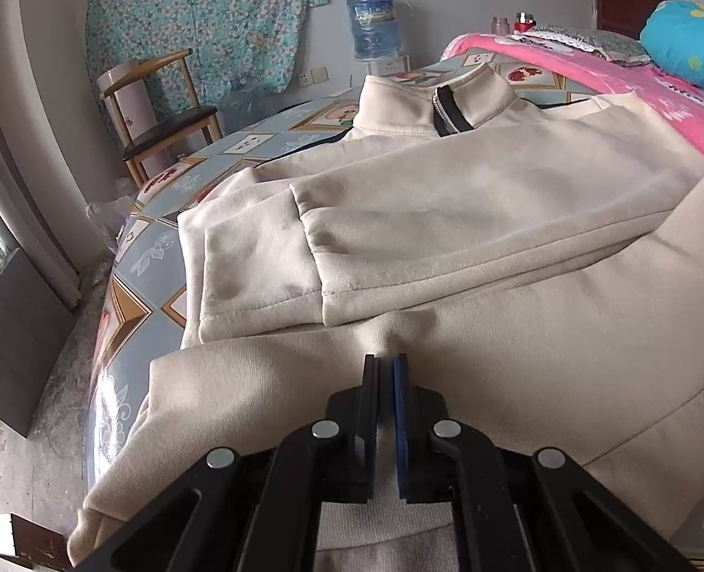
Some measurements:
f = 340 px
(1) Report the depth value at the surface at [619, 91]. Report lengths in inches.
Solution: 12.9 in
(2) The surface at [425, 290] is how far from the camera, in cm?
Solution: 14.7 cm
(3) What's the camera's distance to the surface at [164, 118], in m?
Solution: 1.475 m
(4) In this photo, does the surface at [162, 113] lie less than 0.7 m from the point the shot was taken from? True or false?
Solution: False
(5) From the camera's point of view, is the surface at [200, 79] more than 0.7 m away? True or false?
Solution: True
